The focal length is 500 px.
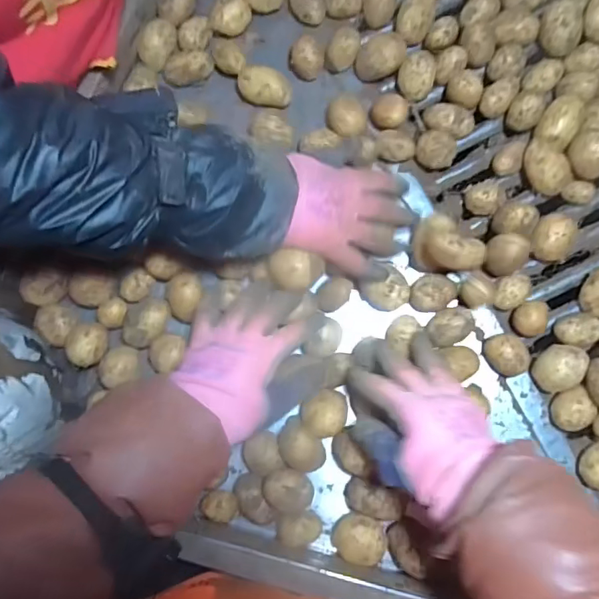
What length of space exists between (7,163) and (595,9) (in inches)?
22.27

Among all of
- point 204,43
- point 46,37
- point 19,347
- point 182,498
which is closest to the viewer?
point 182,498

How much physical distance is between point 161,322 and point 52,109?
0.239 m

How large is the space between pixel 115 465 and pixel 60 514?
0.041m

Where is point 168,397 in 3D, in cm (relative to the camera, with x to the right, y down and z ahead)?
(-9.4, 7.1, 36.2)

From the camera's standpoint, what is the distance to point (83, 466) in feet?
1.064

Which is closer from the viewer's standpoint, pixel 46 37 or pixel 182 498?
pixel 182 498

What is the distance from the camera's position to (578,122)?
515 millimetres

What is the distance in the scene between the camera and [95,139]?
324 mm

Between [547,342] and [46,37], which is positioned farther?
[547,342]

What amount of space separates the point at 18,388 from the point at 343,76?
0.562 m

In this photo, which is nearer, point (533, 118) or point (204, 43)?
point (533, 118)

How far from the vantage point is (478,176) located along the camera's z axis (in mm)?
558

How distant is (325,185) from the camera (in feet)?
1.520

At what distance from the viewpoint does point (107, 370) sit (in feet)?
1.626

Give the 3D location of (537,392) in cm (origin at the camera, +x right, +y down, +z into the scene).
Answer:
(24.0, 9.3, 50.6)

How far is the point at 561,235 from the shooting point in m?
0.486

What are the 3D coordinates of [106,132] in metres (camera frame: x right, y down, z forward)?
(-0.129, -0.111, 0.335)

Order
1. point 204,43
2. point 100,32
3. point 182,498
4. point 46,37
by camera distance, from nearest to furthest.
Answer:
point 182,498 < point 46,37 < point 100,32 < point 204,43

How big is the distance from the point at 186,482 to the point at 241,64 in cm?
43.9

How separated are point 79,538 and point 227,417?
0.432 feet

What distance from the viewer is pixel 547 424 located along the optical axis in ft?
1.638

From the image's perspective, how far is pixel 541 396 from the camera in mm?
504
